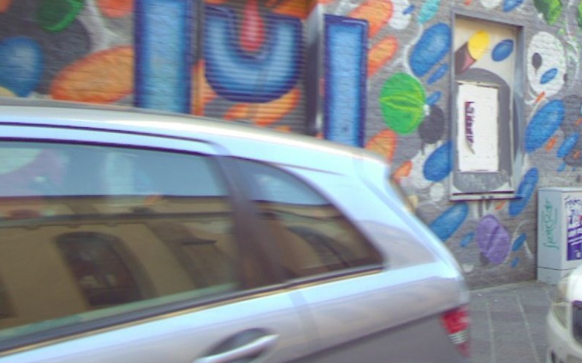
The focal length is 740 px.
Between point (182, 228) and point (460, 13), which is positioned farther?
point (460, 13)

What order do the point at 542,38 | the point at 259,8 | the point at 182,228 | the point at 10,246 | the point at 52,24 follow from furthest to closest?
the point at 542,38 → the point at 259,8 → the point at 52,24 → the point at 182,228 → the point at 10,246

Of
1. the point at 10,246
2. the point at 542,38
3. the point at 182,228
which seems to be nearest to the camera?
the point at 10,246

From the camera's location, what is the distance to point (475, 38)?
23.7 ft

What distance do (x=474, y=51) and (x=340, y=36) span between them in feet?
5.97

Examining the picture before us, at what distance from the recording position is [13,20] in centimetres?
493

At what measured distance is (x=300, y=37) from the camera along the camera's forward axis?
20.4ft

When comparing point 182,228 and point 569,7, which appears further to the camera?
point 569,7

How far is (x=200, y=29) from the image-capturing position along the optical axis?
5565 mm

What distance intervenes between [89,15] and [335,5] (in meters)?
2.04

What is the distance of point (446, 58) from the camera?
6.86 metres

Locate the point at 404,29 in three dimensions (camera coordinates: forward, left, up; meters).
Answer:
(6.60, -1.05, 1.33)

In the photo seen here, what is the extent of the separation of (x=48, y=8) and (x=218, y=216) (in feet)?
9.60

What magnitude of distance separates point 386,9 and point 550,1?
2319mm

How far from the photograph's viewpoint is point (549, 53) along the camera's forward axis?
7697mm

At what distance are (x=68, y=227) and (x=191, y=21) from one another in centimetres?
275

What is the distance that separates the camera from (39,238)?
305 centimetres

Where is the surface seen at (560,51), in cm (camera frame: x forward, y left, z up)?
(778, -300, 139)

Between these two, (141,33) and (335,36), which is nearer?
(141,33)

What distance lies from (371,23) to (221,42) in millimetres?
1364

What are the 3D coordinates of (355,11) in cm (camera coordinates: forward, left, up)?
(630, -57, 142)

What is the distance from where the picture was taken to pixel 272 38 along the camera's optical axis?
6086 millimetres

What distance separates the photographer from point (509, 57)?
7523mm
